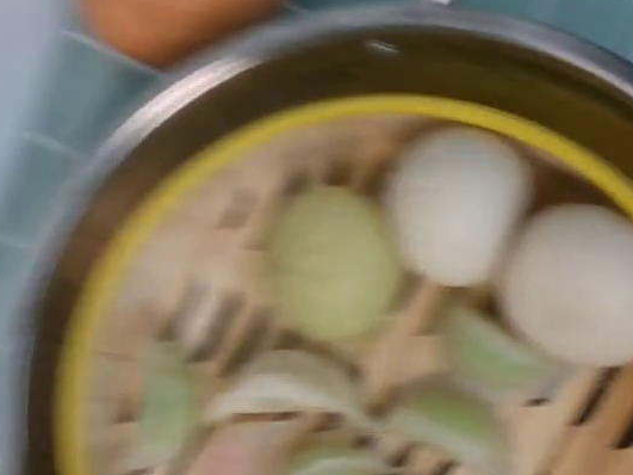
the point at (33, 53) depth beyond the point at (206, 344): 0.06 m
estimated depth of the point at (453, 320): 0.40 m
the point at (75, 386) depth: 0.40 m
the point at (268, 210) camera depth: 0.39 m
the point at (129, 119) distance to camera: 0.39 m
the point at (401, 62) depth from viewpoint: 0.37 m
